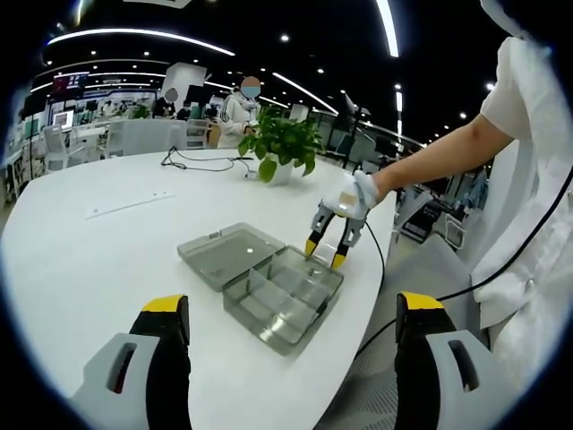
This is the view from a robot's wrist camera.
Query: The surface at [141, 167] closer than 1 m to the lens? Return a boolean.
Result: True
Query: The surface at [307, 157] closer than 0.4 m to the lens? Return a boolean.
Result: False
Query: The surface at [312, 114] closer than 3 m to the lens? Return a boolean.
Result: False
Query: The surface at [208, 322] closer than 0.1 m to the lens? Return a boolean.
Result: False
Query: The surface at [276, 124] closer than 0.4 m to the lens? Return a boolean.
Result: False
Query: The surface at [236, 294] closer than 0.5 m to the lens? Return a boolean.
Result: True
